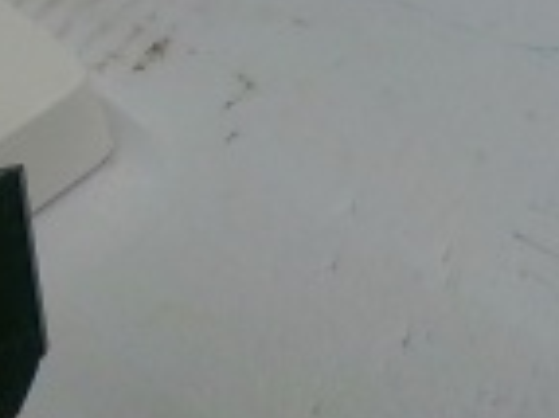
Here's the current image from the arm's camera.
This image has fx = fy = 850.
Report the depth value at the spot at pixel (517, 228). Reply in plain English.
Roughly 219 millimetres from the viewpoint.
Checking: how far is the spot at pixel (545, 146) from my camera right now? Reply in plain English.
Depth: 235 millimetres.
I want to know how far the spot at pixel (545, 146) is from the spot at pixel (181, 330). Reply in plain English.
Roughly 112 millimetres.
What's the straight distance from the spot at pixel (41, 107) over to the spot at pixel (326, 376)? Reply in plain English.
My estimate is 97 millimetres.
Estimate how far from the lens the spot at pixel (41, 107) is. Reply in plain English.
Maybe 214 millimetres.
What distance is the spot at pixel (326, 376) from the camera at? Reply in plain English.
About 196 millimetres from the camera.
Compute the depth of the spot at pixel (299, 158) in camera coordinates. Reply in plain English.
Its depth is about 238 millimetres.
How far back from the lens is the spot at pixel (181, 330)? Reply in plain English.
It's 207 millimetres away.
